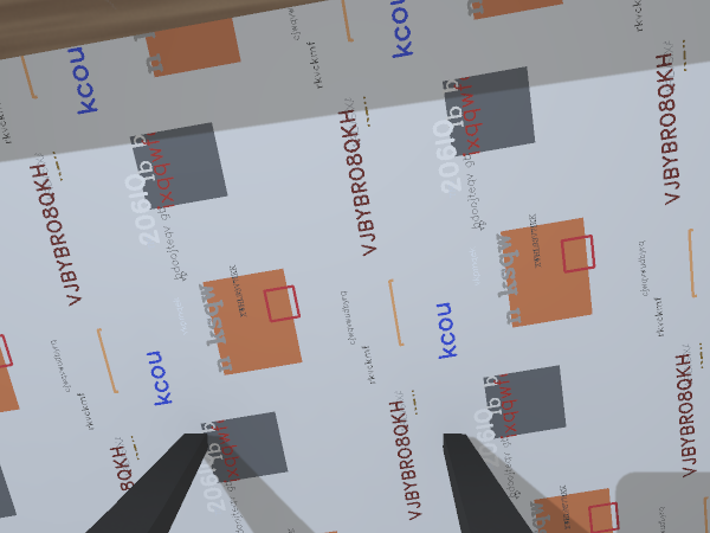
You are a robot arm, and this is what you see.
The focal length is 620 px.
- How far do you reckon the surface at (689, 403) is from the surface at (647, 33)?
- 0.083 m.
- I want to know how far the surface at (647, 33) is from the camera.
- 0.126 m.
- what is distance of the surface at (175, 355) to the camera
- 0.142 m.
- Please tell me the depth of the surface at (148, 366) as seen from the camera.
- 0.142 m.
